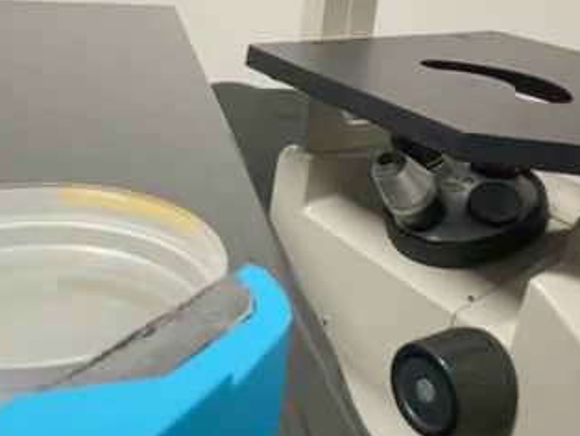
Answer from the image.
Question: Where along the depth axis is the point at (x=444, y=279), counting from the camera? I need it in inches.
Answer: 15.2 in

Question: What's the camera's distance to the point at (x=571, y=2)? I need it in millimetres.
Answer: 1131 mm

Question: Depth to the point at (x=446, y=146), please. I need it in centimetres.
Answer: 31.1 cm

